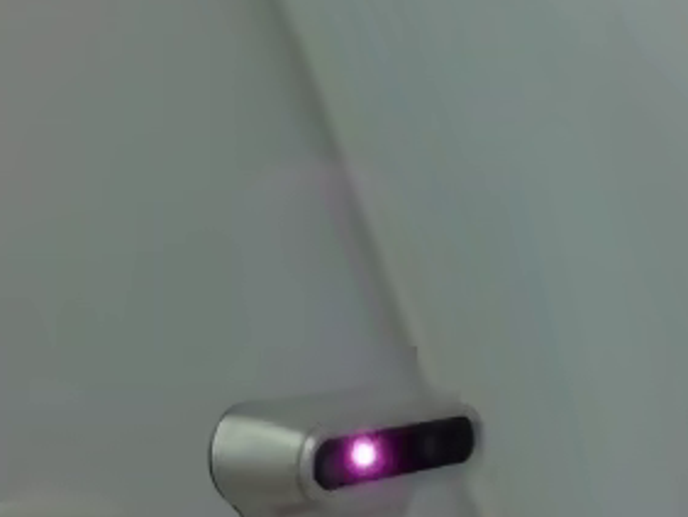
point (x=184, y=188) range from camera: 102 centimetres
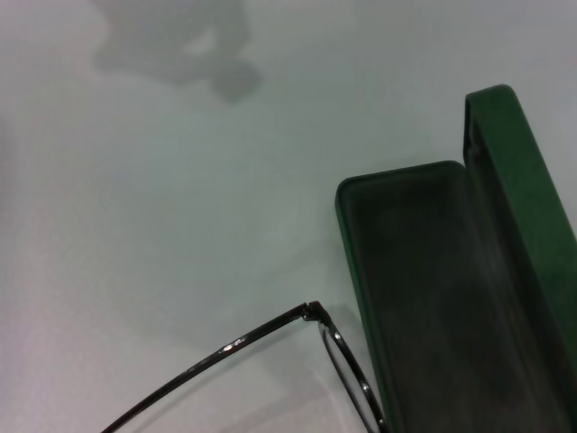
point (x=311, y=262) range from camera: 25 centimetres
